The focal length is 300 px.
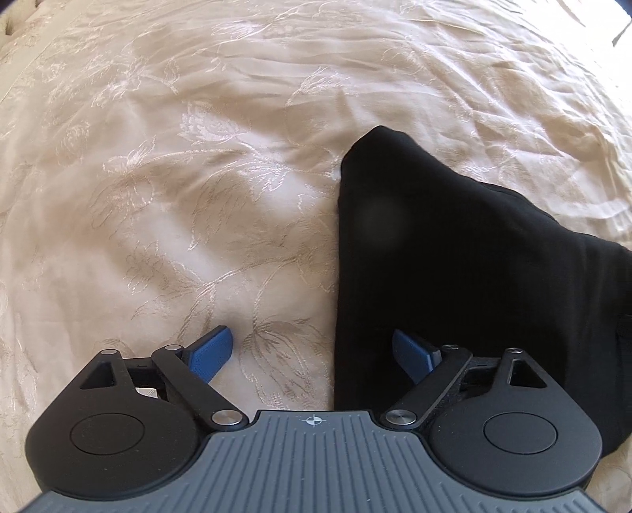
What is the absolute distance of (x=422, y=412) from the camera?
0.199 ft

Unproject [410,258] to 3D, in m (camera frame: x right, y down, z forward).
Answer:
(0.049, -0.002, 0.142)

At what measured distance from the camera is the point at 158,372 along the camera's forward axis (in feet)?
0.27

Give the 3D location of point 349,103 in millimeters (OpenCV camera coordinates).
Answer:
(27, -121, 197)

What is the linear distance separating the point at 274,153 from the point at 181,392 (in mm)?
157

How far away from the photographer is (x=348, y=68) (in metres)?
0.21

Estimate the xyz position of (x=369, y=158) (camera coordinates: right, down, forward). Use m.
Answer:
(0.034, -0.064, 0.170)

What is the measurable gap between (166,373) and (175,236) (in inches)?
4.28

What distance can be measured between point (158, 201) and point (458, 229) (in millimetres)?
183

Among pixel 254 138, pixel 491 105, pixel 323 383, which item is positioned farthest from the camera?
pixel 491 105

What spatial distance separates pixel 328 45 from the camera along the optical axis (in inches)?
8.81

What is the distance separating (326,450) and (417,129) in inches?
8.27

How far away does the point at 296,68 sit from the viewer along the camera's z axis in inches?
8.26

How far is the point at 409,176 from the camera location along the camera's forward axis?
15.7 cm

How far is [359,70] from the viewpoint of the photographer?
210mm

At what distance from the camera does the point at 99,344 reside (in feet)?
0.48

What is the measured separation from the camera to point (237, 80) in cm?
20.4

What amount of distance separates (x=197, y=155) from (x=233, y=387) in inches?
5.86

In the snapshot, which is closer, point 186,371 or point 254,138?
point 186,371

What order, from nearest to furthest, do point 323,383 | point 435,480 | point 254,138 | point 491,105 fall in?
point 435,480 < point 323,383 < point 254,138 < point 491,105

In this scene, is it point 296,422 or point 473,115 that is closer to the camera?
point 296,422

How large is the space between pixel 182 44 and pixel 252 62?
110 millimetres
